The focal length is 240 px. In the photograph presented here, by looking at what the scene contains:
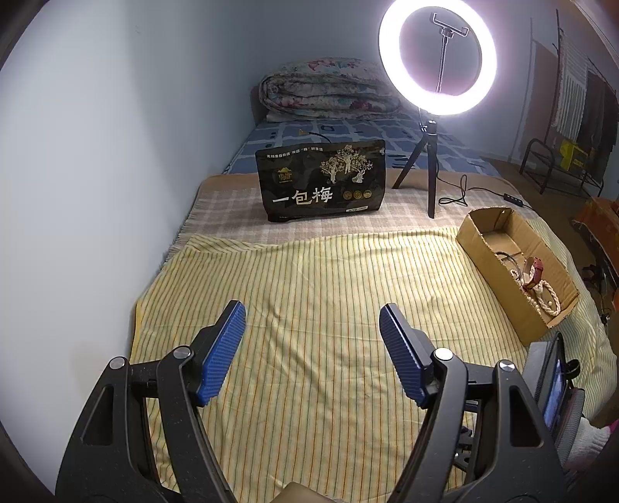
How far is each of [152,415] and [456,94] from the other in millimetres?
711

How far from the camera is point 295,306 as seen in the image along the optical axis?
0.323m

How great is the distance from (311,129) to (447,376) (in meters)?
1.023

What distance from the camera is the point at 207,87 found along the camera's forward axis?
52.7 centimetres

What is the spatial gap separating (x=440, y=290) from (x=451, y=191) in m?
0.340

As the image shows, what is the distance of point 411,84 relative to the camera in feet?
1.056

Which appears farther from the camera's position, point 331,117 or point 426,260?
point 331,117

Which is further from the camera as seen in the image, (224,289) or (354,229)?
(354,229)

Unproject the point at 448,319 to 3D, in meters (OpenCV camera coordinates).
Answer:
(0.199, 0.108, 0.290)

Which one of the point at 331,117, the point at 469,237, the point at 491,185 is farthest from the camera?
the point at 331,117

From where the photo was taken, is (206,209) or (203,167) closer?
(206,209)

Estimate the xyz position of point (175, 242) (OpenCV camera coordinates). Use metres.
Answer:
(-0.268, -0.003, 0.423)

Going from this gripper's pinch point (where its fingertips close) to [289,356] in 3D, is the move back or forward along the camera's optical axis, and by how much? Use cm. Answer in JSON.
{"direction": "forward", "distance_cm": 13.9}

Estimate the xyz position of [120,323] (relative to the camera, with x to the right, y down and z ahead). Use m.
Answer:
(-0.287, 0.121, 0.262)

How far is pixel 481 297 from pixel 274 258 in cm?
34.8

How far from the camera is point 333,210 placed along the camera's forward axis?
1.502 ft

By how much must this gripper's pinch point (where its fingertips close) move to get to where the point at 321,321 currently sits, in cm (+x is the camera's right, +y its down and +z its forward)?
(1.5, 6.8, 17.5)

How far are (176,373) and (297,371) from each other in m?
0.222

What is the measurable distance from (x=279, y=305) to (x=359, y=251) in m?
0.159

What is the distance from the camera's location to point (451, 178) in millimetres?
586

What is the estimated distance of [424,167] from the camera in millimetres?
665

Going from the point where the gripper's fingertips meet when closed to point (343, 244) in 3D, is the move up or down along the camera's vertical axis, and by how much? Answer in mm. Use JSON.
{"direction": "up", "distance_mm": 34}

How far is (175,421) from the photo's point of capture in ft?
0.146

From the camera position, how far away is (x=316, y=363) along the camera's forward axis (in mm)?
263

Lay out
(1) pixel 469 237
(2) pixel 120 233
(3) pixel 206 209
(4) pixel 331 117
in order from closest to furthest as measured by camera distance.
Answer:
(2) pixel 120 233 → (1) pixel 469 237 → (3) pixel 206 209 → (4) pixel 331 117

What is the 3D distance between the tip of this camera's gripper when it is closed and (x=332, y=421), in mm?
183

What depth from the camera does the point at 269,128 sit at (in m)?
1.011
